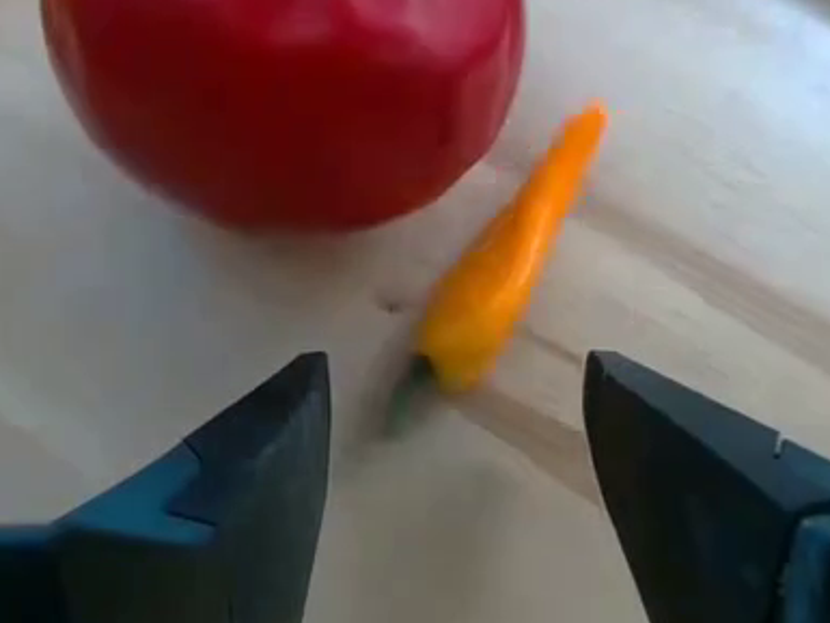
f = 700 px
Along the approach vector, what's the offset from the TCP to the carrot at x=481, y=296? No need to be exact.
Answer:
approx. 0.01 metres
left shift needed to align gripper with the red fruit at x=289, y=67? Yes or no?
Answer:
yes
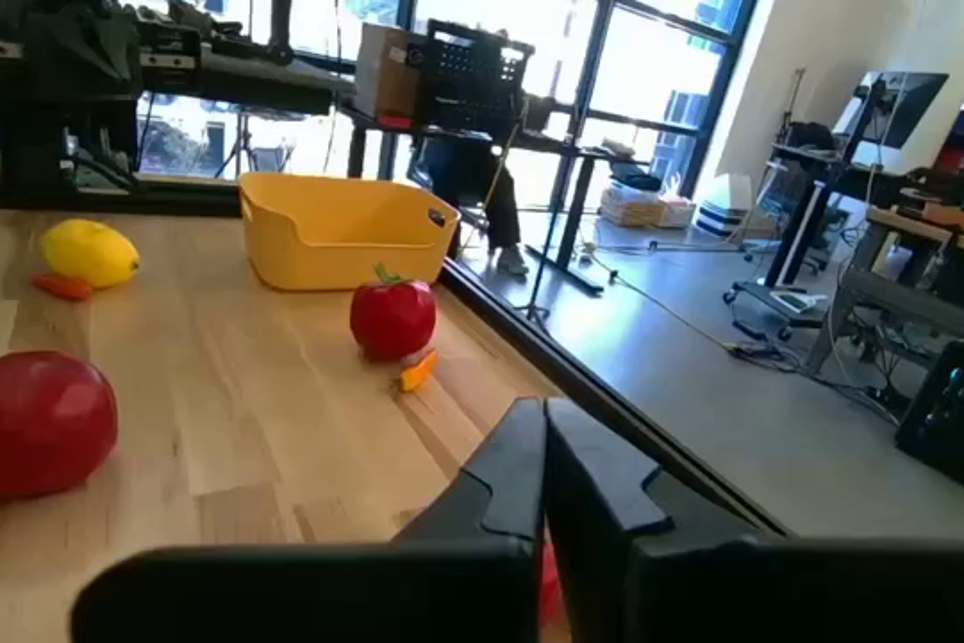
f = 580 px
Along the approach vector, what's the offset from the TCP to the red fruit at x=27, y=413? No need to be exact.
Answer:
approx. 0.12 metres
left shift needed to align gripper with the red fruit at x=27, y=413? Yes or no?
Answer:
yes
